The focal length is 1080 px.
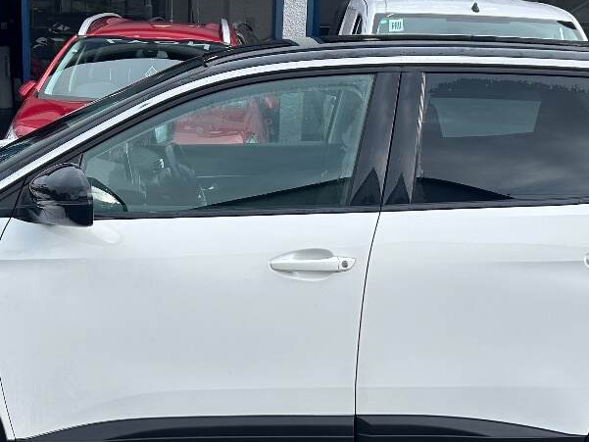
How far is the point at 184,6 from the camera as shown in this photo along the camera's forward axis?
12.0m

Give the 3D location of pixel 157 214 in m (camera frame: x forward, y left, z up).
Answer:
(3.49, 0.44, 0.02)

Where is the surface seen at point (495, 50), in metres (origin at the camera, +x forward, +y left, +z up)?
(3.76, -0.69, 0.58)

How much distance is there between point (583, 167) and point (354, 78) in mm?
813

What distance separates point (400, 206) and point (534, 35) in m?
4.52

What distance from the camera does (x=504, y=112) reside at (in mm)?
3648

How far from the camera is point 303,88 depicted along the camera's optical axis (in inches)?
144

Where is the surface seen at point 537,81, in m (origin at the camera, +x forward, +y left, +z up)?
(3.68, -0.82, 0.47)

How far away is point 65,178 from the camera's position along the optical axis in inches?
131

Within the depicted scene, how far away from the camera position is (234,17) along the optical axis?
470 inches

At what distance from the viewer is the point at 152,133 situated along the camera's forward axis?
11.7 ft

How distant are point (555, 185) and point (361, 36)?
1.08 m

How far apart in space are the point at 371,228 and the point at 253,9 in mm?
8680

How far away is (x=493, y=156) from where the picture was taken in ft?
11.8

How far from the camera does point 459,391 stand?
3.49 m

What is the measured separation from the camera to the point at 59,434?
353cm

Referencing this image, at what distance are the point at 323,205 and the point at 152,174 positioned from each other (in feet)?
1.88

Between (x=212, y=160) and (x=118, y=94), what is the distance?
1.82 ft
